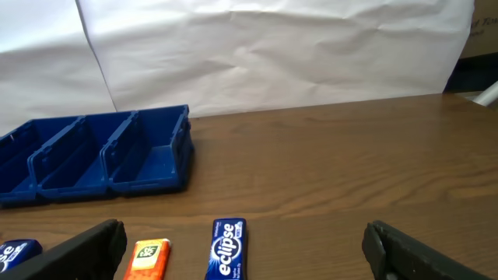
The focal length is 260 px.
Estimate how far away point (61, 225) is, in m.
0.34
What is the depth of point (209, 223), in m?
0.33
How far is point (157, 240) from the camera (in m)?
0.29
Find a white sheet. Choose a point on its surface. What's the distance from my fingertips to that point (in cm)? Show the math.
Where the fingertips would meet: pixel (248, 220), depth: about 9.9 cm
White sheet: pixel (223, 55), depth: about 55.2 cm
Forward = object depth - fingertip depth = 55.2 - 9.9 = 45.3 cm
Right of the fingertips: about -5.2 cm
Down from the fingertips: about -21.9 cm
Total distance = sqrt(forward^2 + right^2 + down^2) = sqrt(45.3^2 + (-5.2)^2 + (-21.9)^2) = 50.6 cm
